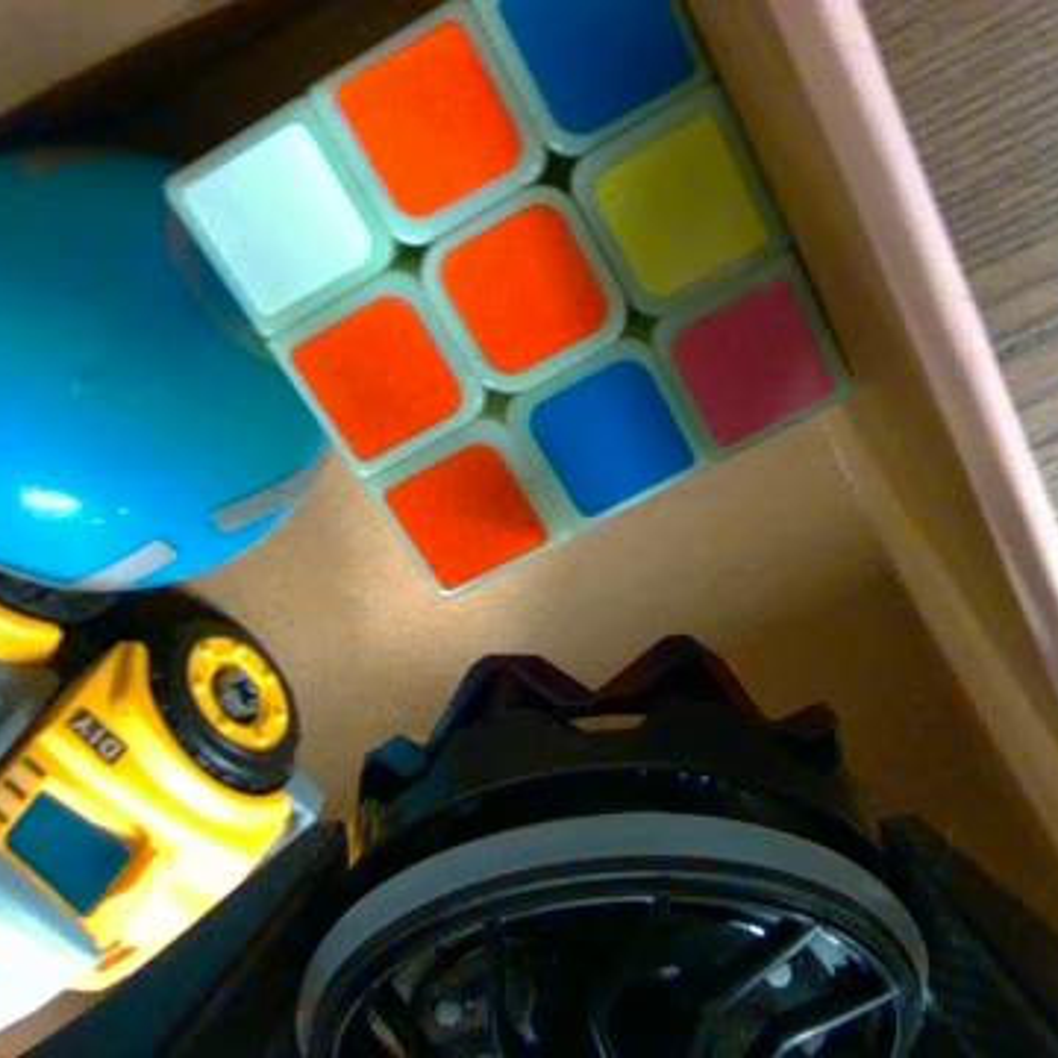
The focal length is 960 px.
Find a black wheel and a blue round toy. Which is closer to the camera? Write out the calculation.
Black wheel: pixel (221, 692), depth ≈ 16.2 cm
Blue round toy: pixel (83, 430), depth ≈ 10.8 cm
Depths: 10.8 < 16.2
Closer: blue round toy
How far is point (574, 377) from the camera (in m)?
0.105
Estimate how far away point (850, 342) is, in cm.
9.9
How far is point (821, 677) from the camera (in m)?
0.186
